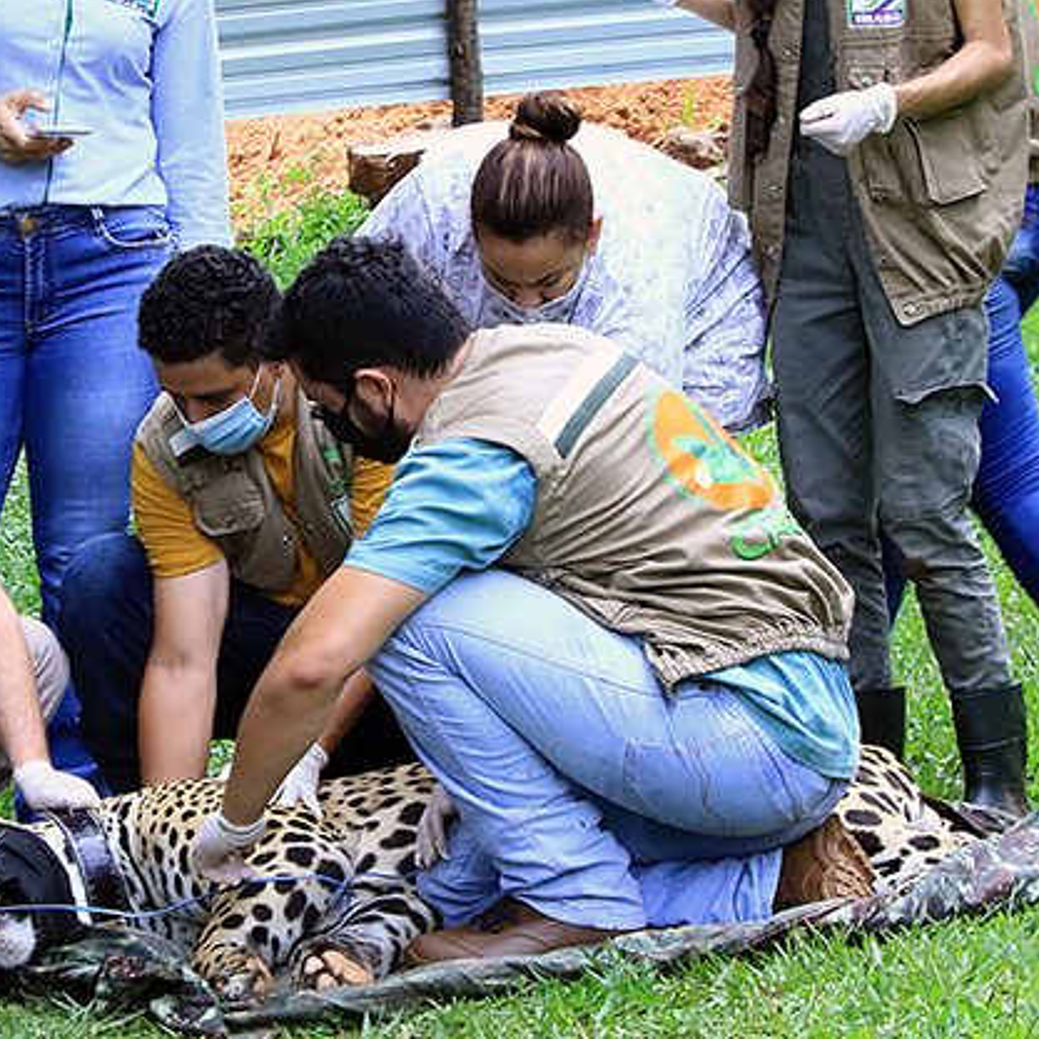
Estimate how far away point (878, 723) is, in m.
5.336
